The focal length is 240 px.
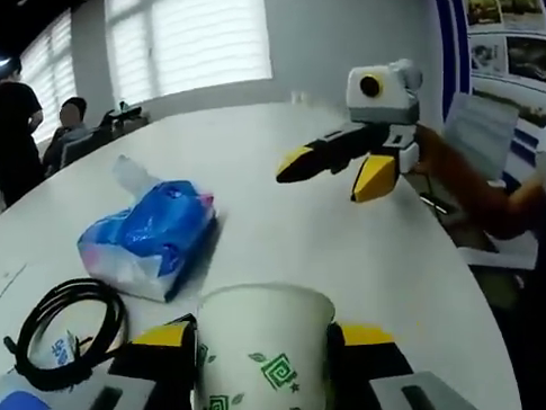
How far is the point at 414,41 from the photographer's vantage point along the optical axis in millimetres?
1380

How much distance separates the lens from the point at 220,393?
6.5 centimetres

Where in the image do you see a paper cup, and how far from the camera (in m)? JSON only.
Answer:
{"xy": [265, 380], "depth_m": 0.067}

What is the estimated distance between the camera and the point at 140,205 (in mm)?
193

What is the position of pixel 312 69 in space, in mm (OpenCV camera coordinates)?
(327, -1118, 1717)

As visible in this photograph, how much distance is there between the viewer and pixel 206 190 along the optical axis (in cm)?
35.4

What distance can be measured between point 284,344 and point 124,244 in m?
0.160

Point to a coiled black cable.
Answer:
[70,326]

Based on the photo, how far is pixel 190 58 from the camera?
5.912 feet

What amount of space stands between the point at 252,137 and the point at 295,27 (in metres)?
1.606

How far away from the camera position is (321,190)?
1.062ft

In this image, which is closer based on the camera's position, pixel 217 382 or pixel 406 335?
pixel 217 382

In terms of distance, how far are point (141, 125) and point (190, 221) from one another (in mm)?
2181

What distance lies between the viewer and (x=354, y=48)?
5.099ft

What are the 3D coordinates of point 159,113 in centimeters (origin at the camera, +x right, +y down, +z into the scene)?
(-113.6, -93.4, 207.9)

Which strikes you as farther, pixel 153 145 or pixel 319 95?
pixel 319 95

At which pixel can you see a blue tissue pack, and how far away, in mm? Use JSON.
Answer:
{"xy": [151, 239], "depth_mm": 179}

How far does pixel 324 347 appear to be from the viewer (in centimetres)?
8.8

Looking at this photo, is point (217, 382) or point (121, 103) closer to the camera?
point (217, 382)

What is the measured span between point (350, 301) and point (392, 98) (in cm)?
20.6
